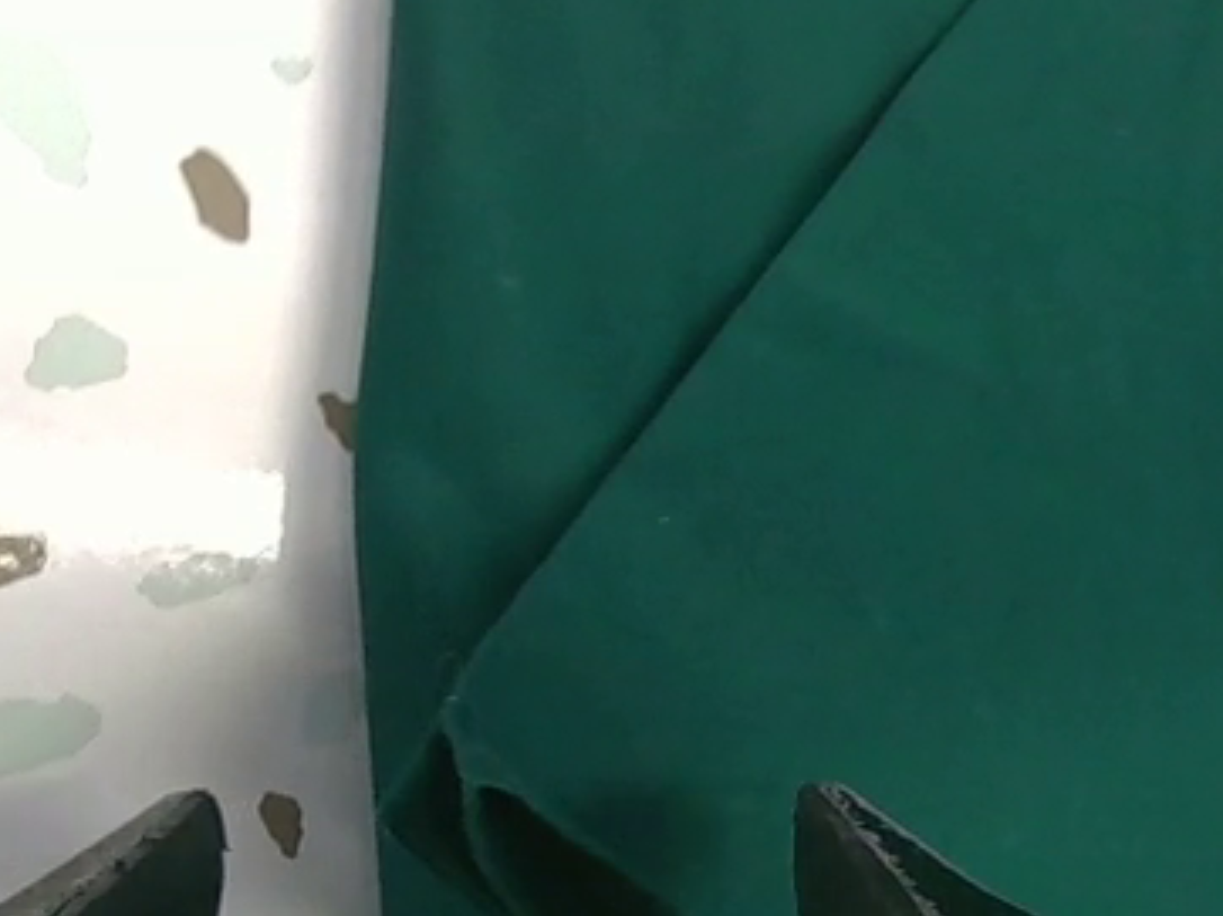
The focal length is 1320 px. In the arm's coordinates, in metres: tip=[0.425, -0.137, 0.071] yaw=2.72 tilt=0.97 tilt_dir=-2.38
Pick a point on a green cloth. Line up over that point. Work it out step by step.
Green cloth: at (903, 393)
Spot straight below the gripper: (379, 772)
Error right in the image ≈ 0.099 m
Error up in the image ≈ 0.063 m
Image right, in the arm's axes = (cos(yaw), sin(yaw)) = (cos(2.72), sin(2.72)) = (-0.912, 0.409)
Image up, in the arm's axes = (-sin(yaw), cos(yaw)) = (-0.409, -0.912)
Move = error right × image right + error up × image up = 0.099 × (-0.912, 0.409) + 0.063 × (-0.409, -0.912) = (-0.116, -0.017) m
Target = tip + move = (0.425, -0.137) + (-0.116, -0.017) = (0.309, -0.154) m
Length of the move = √((-0.116)² + (-0.017)²) = 0.117 m
Lined up before the move (within 0.02 m)? 0.117 ≥ 0.02, so no
